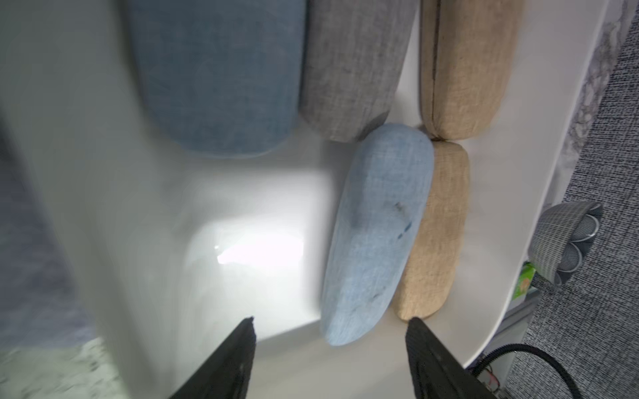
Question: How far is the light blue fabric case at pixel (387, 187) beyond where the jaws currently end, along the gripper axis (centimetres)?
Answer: 5 cm.

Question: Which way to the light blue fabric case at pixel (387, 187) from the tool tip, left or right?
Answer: Right.

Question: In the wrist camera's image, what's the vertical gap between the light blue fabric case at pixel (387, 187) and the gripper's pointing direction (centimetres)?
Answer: Up 4 cm.

